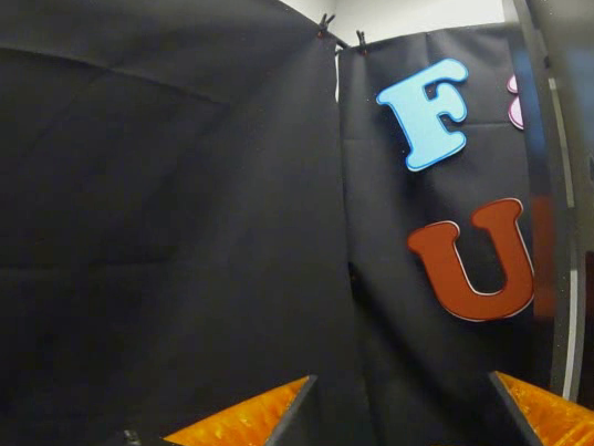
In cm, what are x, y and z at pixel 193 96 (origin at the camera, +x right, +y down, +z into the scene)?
(-22.9, -28.0, 66.9)

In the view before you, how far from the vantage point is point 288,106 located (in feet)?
2.82

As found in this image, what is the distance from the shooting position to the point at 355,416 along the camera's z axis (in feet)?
3.08

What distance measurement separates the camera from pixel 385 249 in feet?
3.16

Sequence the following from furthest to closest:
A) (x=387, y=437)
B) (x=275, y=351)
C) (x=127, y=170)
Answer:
(x=387, y=437)
(x=275, y=351)
(x=127, y=170)

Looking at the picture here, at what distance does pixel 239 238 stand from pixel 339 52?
29.66 inches

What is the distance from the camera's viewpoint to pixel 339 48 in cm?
104.3

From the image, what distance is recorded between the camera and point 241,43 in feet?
2.43

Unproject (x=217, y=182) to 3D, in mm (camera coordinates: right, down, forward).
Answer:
(-167, -92, 722)

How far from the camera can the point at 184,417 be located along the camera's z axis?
23.61 inches

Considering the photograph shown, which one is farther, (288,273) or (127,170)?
(288,273)

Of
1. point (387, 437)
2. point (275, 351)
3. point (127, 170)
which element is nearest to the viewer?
point (127, 170)

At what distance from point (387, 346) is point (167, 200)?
2.439ft

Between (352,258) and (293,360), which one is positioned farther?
(352,258)

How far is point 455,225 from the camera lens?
86.2 centimetres

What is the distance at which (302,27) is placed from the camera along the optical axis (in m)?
0.88

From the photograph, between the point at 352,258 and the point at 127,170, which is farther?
the point at 352,258

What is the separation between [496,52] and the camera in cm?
79.9

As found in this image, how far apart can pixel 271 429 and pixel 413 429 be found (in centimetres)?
111.8

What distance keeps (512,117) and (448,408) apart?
0.98m

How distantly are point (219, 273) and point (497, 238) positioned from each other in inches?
25.85

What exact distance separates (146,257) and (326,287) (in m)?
0.49

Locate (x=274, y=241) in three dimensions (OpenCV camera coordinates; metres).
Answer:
(-0.052, 0.048, 0.821)
